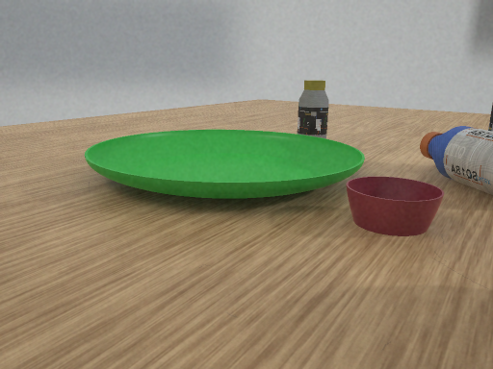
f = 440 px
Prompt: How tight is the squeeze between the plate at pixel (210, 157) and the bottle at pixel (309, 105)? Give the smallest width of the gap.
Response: 7.8cm

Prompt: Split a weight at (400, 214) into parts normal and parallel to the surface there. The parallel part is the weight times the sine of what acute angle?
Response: 75°

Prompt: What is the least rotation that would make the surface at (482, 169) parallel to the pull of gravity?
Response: 2°

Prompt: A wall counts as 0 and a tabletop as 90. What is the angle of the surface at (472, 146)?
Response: 34°

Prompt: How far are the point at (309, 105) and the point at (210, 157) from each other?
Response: 18.2cm

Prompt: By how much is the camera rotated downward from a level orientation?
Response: 15°

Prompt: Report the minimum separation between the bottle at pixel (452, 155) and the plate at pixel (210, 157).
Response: 7.3cm

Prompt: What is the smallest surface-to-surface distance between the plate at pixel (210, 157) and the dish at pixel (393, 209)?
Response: 1.9cm

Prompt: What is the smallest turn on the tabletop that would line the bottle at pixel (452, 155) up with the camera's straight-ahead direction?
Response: 12°

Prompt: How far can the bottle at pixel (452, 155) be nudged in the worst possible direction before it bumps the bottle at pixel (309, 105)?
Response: 16.8cm

